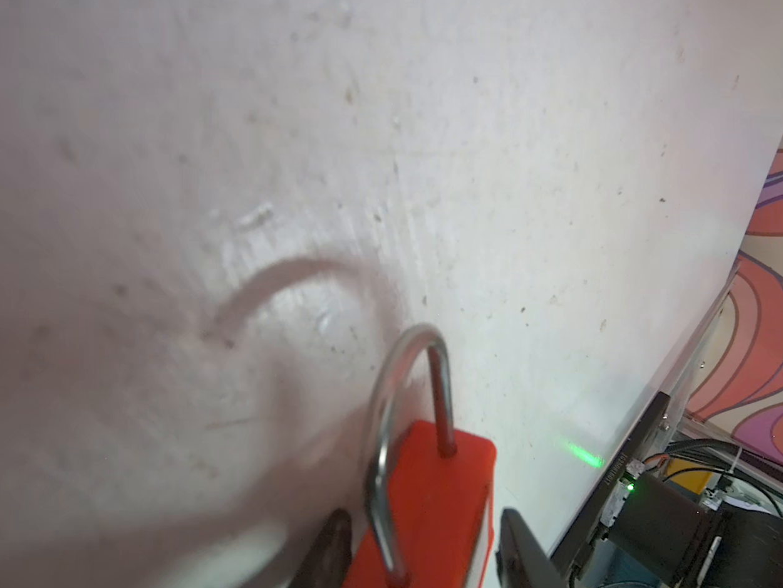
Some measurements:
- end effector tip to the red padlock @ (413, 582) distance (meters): 0.016
